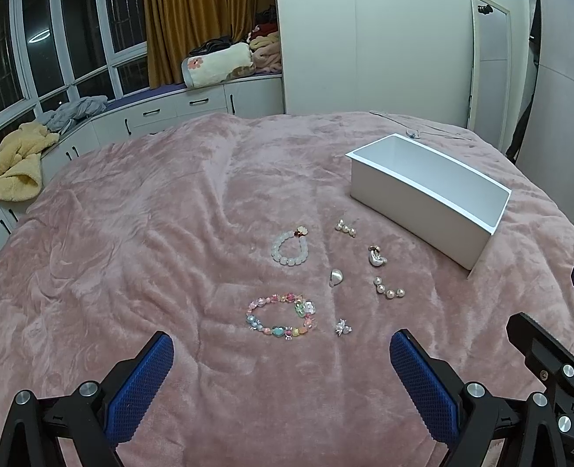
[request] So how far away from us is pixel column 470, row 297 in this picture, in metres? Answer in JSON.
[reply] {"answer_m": 0.339}
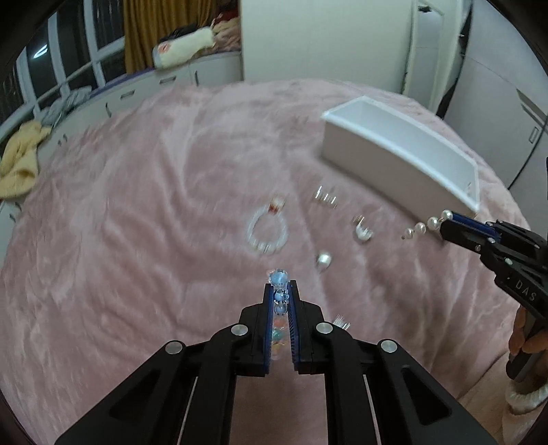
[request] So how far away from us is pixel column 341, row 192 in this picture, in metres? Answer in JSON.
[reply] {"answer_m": 0.323}
